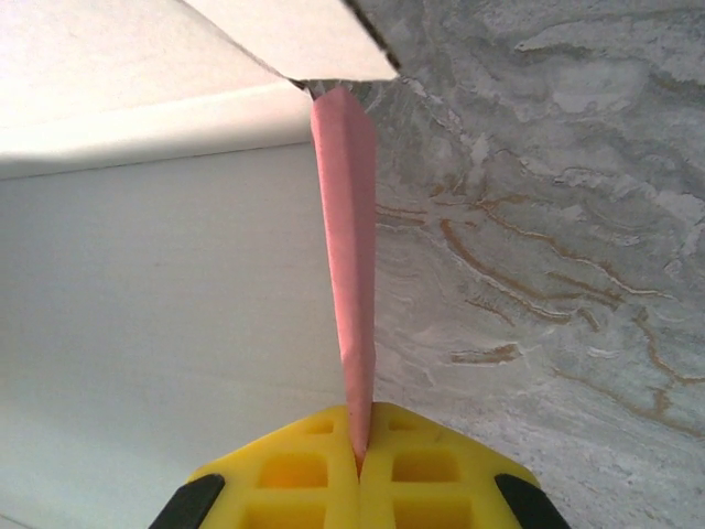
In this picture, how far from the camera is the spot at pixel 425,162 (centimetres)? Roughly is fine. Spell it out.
fifteen centimetres
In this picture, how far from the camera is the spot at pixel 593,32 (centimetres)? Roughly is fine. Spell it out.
thirteen centimetres
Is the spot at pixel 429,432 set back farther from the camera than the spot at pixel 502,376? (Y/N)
N
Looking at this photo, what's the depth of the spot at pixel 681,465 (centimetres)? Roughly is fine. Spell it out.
thirteen centimetres
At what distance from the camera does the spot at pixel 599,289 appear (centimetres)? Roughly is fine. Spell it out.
thirteen centimetres
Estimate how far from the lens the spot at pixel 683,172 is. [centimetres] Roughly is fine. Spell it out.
twelve centimetres
